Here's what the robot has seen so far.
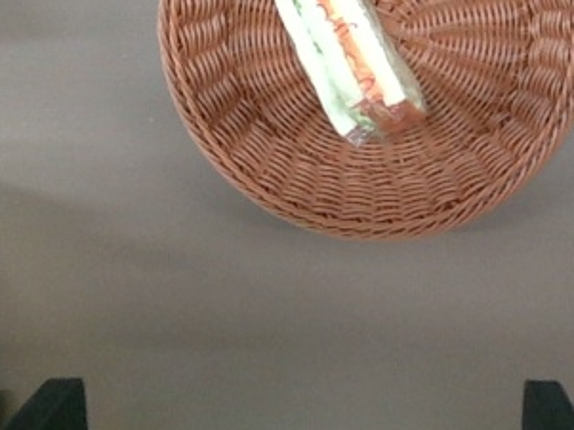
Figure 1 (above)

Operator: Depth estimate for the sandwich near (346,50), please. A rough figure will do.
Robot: 0.44 m
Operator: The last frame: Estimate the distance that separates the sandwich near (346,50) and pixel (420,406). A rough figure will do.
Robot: 0.34 m
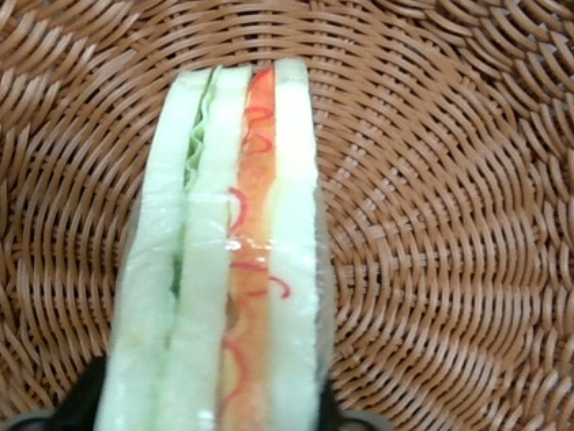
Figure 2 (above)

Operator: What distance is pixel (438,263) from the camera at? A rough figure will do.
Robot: 0.21 m
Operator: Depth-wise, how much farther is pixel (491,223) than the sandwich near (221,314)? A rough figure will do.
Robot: 0.08 m
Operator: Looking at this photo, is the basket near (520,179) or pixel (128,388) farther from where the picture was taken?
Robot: the basket near (520,179)
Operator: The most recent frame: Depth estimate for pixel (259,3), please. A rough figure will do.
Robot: 0.20 m
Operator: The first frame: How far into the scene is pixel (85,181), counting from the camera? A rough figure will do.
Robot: 0.62 m
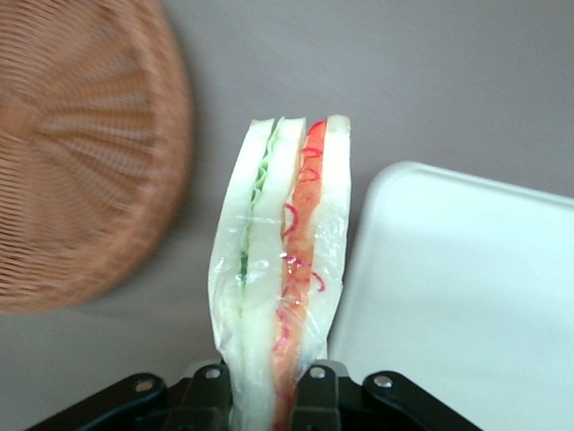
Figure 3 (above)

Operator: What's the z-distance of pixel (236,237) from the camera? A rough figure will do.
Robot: 0.14 m
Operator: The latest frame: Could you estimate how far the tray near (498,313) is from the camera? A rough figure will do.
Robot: 0.33 m
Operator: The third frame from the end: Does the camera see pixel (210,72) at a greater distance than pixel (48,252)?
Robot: no
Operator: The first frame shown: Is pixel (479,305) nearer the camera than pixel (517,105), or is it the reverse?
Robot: pixel (517,105)
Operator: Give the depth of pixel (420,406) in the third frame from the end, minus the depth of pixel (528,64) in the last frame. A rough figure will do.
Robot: 0.35 m
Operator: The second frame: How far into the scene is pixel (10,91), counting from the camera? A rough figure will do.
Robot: 0.18 m
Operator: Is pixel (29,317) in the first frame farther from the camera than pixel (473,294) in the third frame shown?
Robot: yes
